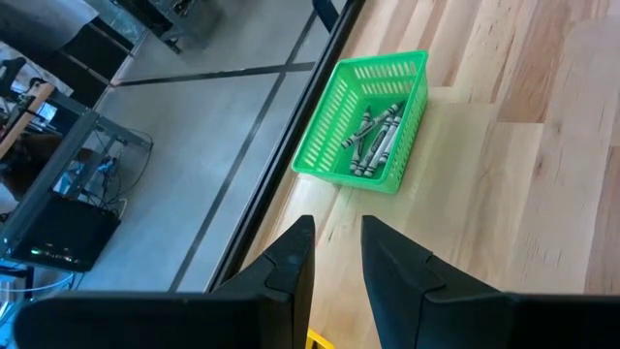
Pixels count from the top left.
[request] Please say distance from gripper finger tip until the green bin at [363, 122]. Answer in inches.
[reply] 11.2
